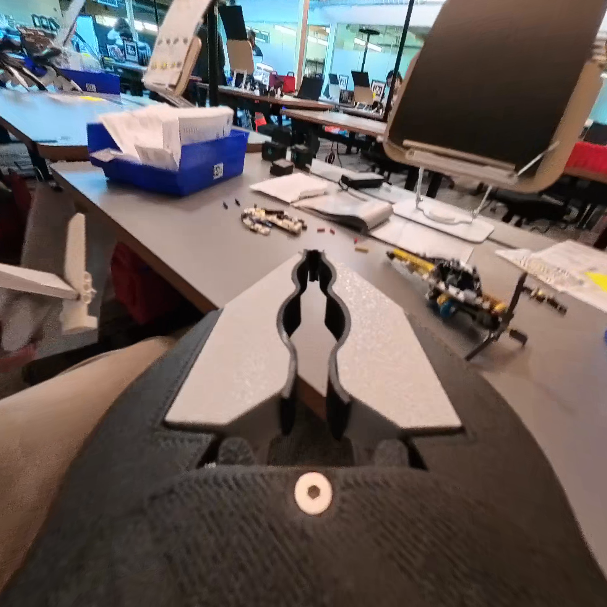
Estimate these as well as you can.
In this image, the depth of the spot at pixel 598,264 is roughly 613 millimeters.
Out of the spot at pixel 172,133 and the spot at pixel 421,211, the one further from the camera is the spot at pixel 421,211.
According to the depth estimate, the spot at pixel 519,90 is 522 millimeters from the camera.
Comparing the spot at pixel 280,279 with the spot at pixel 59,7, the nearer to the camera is the spot at pixel 280,279.
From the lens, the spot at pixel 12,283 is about 209 millimeters away.
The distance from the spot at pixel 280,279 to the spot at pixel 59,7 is 7701 millimeters.
